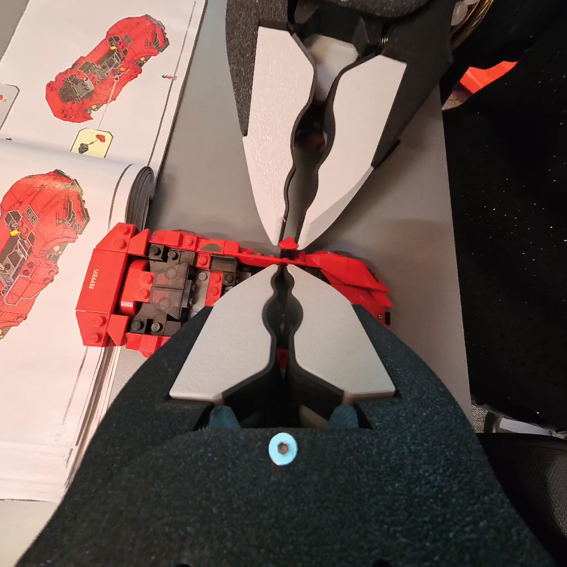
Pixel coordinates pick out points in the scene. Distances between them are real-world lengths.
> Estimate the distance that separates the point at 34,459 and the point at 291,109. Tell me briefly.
My estimate is 21.9 cm.
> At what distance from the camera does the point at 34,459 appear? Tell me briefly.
I'd estimate 12.5 cm.
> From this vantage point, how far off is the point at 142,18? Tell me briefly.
I'd estimate 19.4 cm.
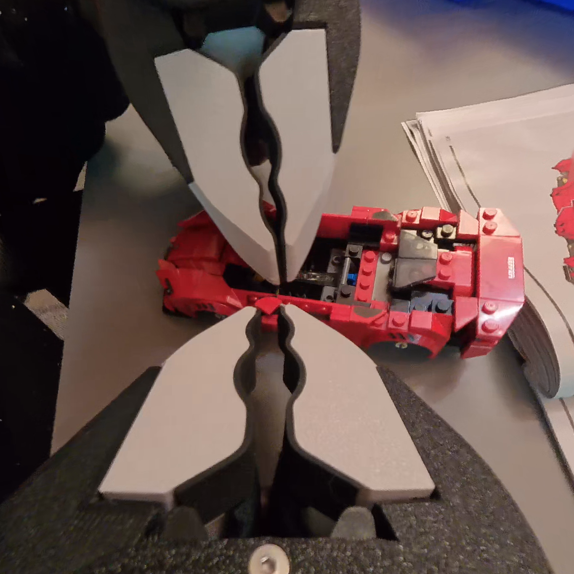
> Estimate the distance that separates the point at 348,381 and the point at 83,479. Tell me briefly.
My estimate is 6.4 cm.
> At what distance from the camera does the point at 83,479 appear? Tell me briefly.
I'd estimate 5.9 cm.
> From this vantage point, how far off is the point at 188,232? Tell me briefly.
I'd estimate 18.0 cm.
